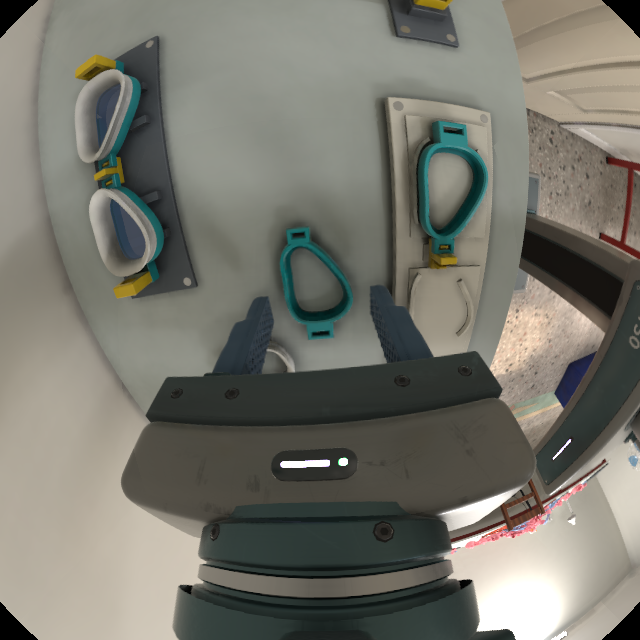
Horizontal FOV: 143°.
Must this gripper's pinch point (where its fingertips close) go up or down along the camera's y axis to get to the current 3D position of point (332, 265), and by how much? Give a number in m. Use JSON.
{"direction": "up", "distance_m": 0.024}

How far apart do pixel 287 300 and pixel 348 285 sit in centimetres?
4.2

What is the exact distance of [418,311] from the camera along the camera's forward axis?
17.6cm

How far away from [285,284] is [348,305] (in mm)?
45

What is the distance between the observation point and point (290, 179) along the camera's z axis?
0.455 feet

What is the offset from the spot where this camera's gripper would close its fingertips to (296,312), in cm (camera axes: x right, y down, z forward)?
(-1.7, 0.5, 1.8)

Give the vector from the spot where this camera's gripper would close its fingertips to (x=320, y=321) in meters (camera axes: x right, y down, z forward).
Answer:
(0.000, 0.011, 0.018)

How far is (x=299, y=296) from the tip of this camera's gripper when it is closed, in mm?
23

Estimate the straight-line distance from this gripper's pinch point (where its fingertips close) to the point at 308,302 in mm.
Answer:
21

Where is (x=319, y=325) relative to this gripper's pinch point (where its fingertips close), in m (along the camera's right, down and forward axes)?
(-0.001, 0.014, 0.019)

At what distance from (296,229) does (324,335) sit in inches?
3.11

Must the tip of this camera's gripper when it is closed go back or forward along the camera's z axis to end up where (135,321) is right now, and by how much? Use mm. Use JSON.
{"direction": "forward", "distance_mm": 27}

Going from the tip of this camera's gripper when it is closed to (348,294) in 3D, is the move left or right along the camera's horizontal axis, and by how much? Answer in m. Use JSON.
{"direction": "right", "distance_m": 0.019}

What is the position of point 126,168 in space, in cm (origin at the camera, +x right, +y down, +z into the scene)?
(-13.4, -10.5, 12.0)

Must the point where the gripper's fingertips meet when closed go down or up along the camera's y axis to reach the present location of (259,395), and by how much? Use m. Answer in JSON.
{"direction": "down", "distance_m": 0.032}

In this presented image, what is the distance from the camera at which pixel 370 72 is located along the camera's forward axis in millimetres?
101

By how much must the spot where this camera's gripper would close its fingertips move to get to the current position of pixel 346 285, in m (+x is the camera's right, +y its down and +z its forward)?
(0.017, -0.012, 0.003)

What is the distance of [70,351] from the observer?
176mm

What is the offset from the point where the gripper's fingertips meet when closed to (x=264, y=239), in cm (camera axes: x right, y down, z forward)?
(-3.6, -4.2, -0.5)

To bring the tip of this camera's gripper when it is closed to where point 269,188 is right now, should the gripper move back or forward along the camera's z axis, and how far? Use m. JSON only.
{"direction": "back", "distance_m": 0.022}
